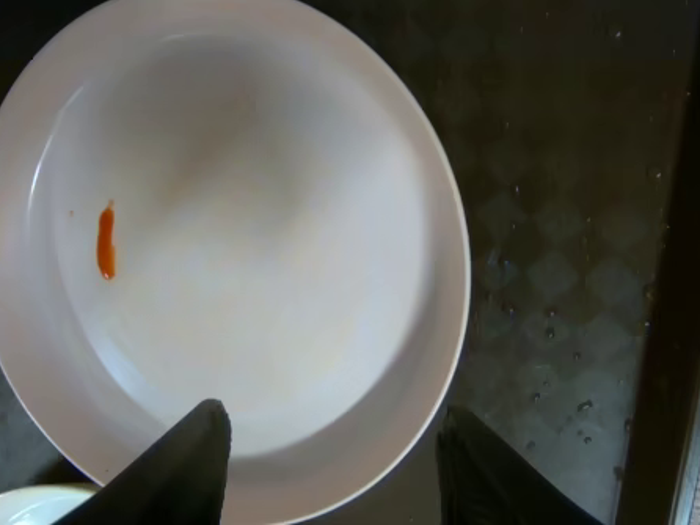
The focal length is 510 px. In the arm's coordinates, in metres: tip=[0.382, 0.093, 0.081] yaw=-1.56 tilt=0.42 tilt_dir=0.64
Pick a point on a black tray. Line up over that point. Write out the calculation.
Black tray: at (587, 68)
Where the gripper would land: (393, 317)
Error right in the image ≈ 0.059 m
Error up in the image ≈ 0.082 m
Image right, in the arm's axes = (cos(yaw), sin(yaw)) = (cos(-1.56), sin(-1.56)) = (0.011, -1.000)
Image up, in the arm's axes = (-sin(yaw), cos(yaw)) = (1.000, 0.011)
Move = error right * image right + error up * image up = 0.059 * (0.011, -1.000) + 0.082 * (1.000, 0.011) = (0.083, -0.058) m
New position = tip + move = (0.382, 0.093) + (0.083, -0.058) = (0.465, 0.035) m
Length of the move = sqrt(0.083^2 + (-0.058)^2) = 0.101 m
Lined up before the move (within 0.02 m)? 0.101 >= 0.02, so no
